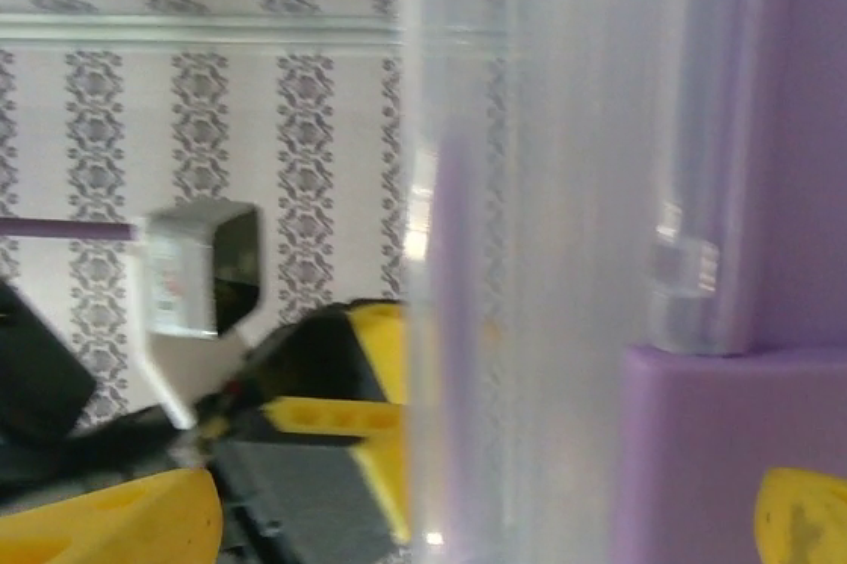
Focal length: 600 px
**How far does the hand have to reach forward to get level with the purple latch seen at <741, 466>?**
1.1 cm

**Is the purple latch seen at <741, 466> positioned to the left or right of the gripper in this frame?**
right

